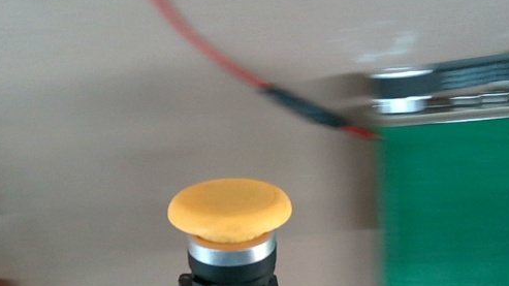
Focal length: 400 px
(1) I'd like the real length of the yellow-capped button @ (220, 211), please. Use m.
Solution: 0.035
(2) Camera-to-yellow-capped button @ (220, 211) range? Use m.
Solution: 0.111
